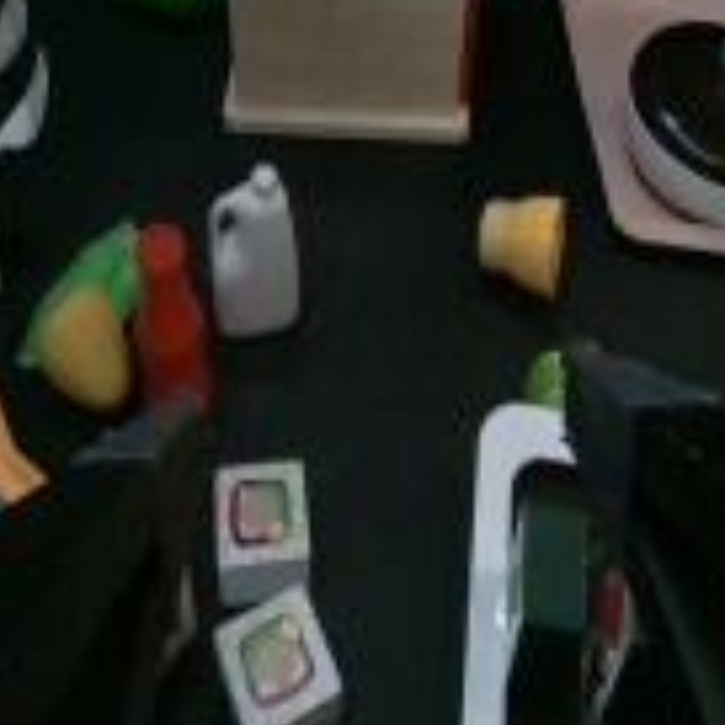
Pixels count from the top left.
what depth is the pink plate at 605,50 at
Report lengths in cm. Tell me briefly.
Roughly 54.0 cm.
Where along the depth axis is the small white bottle at 247,253, counting from the camera, in cm? Tell me briefly.
37.7 cm.
Estimate the camera's range to the spot at pixel 290,317. Report lengths in cm. Tell me briefly.
The camera is 40.4 cm from the spot at pixel 290,317.
Give me the range from the camera to the spot at pixel 301,594. Report lengths in cm. Tell me briefly.
Looks like 31.5 cm.
What's the as-the-crow-flies distance from the small white bottle at 247,253 to the pink plate at 605,50, in cm? Tell me briefly.
Straight line: 29.2 cm.
